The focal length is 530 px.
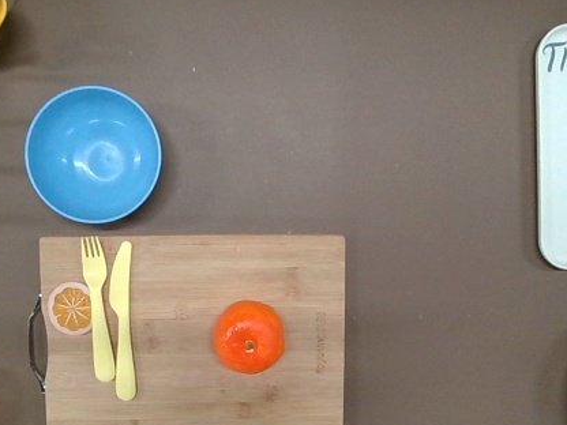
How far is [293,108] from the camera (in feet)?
1.92

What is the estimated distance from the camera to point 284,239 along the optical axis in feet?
1.87

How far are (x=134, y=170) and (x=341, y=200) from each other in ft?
0.74

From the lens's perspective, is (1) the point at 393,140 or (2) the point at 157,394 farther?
(1) the point at 393,140

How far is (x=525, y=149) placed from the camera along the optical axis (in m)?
0.61

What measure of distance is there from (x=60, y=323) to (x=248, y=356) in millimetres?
210

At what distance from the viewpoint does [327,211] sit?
1.924 feet

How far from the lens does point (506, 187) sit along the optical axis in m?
0.60

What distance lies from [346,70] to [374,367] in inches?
12.93

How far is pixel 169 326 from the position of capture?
55.9 cm

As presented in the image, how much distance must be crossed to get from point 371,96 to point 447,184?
12.8 centimetres

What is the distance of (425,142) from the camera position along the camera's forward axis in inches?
23.48

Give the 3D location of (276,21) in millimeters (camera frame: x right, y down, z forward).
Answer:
(-9, -204, 583)

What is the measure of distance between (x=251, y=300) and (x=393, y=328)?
0.16m

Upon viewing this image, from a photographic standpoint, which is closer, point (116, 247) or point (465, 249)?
point (116, 247)

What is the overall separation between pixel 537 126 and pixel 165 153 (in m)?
0.41

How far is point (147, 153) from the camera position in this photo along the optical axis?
1.785 ft

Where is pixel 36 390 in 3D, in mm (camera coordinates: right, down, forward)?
(-277, 199, 557)

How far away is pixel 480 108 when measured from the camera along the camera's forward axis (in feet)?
1.97

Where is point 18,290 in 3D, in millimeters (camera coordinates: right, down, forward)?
(-292, 86, 556)

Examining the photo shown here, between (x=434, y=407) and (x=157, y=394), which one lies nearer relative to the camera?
(x=157, y=394)
